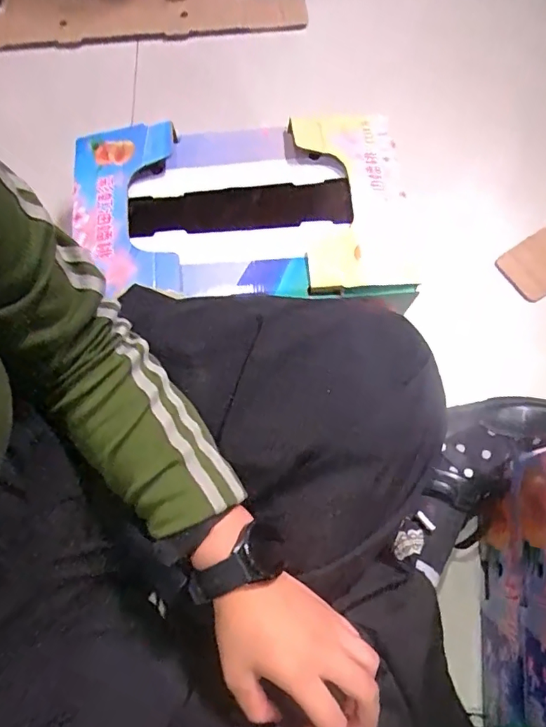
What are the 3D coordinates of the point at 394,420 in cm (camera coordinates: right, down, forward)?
(10.7, 5.0, 43.5)

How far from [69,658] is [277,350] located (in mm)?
290

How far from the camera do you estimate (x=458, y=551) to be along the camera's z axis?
558mm

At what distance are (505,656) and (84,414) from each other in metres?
0.44

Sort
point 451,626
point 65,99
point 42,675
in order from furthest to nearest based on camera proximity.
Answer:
point 65,99 > point 451,626 > point 42,675

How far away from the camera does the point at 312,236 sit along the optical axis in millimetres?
576

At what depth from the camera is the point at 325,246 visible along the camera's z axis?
1.879ft

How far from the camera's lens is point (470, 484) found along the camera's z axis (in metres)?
0.51

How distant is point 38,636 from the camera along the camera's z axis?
0.37 meters

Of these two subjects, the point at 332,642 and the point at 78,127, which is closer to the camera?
the point at 332,642

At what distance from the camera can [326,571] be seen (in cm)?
43.2

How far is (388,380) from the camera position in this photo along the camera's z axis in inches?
17.03

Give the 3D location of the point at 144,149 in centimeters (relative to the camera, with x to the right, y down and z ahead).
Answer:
(-15.3, -25.6, 59.1)

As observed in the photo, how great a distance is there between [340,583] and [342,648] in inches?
2.77

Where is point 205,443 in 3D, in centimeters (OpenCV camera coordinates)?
(-5.5, 6.5, 40.3)

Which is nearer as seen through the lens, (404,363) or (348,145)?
(404,363)

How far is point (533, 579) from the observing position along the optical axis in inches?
17.04

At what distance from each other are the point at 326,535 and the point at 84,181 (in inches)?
19.22

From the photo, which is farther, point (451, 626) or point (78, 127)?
point (78, 127)

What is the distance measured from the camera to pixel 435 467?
52.0 cm

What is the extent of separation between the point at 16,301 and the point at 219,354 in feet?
0.58

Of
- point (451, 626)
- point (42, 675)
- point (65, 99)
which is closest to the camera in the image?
point (42, 675)

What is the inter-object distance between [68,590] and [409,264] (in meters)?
0.60
